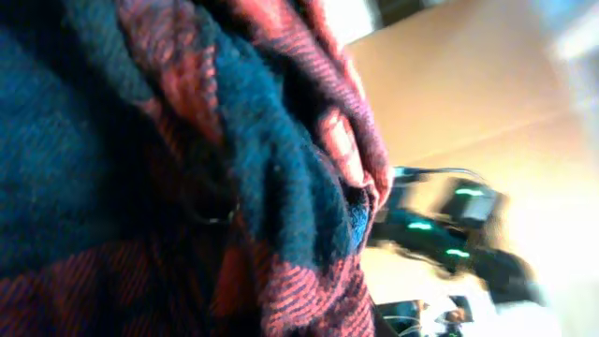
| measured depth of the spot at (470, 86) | 0.831 m |
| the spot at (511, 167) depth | 0.809 m |
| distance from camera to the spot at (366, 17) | 0.851 m |
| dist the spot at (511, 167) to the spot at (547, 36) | 0.335 m |
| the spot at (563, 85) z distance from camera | 0.751 m |
